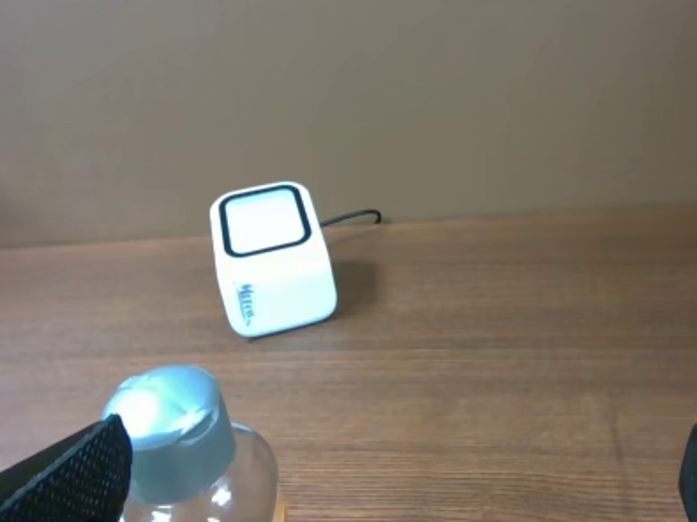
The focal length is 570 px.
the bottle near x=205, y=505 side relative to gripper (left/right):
left
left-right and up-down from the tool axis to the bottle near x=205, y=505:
0.055 m to the left, then 0.059 m down
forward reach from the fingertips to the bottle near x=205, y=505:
0.039 m
